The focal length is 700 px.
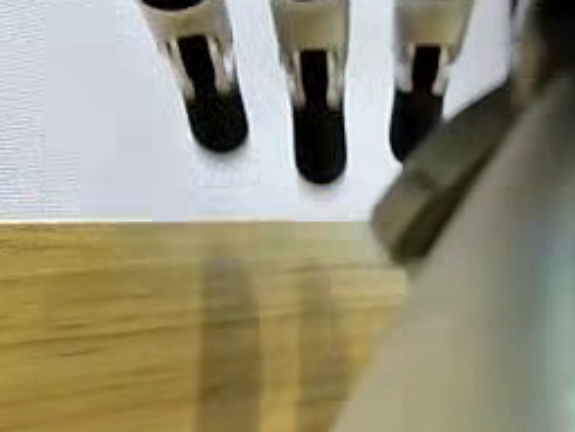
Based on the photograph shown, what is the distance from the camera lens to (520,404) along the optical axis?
0.064 meters

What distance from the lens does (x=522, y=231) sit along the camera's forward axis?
0.066m

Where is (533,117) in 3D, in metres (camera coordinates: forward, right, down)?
(0.069, 0.025, -0.010)

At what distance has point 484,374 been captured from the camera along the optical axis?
66 mm

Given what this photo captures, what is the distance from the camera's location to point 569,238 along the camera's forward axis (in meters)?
0.065

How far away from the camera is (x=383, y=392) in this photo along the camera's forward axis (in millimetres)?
79

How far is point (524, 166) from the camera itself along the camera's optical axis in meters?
0.067

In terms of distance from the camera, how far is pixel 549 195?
0.065 metres

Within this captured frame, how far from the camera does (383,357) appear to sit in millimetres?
81

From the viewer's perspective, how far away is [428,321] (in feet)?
0.236

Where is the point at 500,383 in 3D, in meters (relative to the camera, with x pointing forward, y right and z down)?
(0.065, 0.021, 0.016)

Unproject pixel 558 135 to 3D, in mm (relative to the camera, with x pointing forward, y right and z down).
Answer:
(66, 26, -8)
